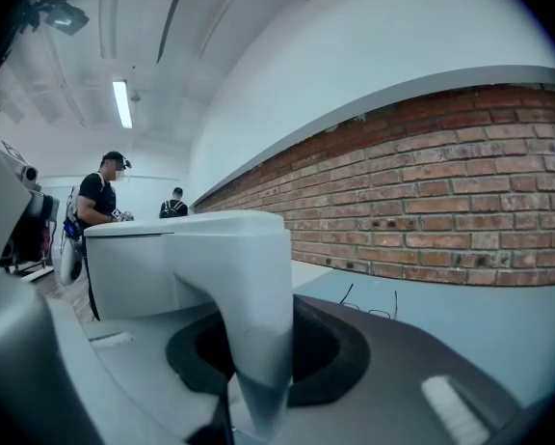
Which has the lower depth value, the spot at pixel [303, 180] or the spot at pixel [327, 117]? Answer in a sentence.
The spot at pixel [327, 117] is in front.

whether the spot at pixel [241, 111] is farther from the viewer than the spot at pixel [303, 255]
yes

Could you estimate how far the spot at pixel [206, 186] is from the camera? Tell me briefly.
176.1 centimeters from the camera.

